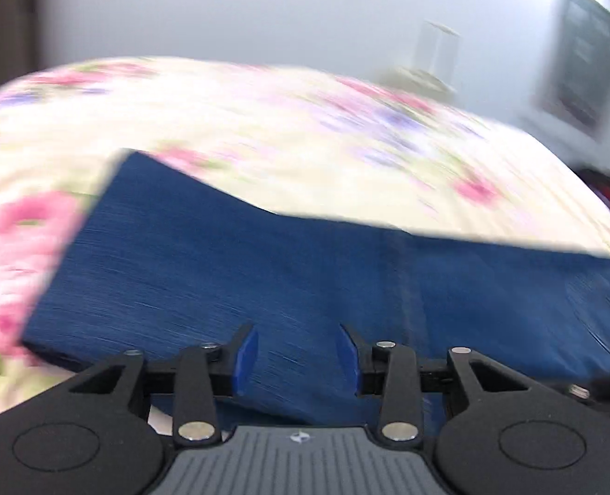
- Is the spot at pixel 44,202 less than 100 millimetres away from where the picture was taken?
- No
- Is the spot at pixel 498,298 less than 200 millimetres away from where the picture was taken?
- No
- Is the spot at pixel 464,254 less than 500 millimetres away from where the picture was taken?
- Yes
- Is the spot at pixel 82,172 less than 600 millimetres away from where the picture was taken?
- Yes
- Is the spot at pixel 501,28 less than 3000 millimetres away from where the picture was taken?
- Yes
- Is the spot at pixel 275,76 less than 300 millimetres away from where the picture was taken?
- No
